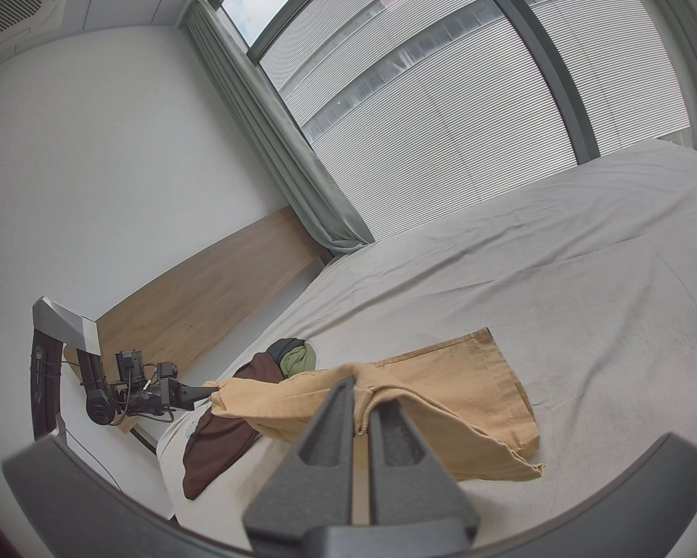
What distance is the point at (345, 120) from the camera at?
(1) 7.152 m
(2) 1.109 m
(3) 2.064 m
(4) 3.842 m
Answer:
(2)
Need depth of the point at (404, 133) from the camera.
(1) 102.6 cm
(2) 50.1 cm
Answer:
(1)
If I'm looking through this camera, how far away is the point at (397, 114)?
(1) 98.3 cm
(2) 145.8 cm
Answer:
(1)
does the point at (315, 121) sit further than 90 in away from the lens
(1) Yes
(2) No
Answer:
(2)
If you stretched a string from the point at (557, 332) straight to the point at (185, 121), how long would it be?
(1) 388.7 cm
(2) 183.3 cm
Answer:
(2)
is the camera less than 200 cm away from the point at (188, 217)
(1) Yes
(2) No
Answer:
(1)
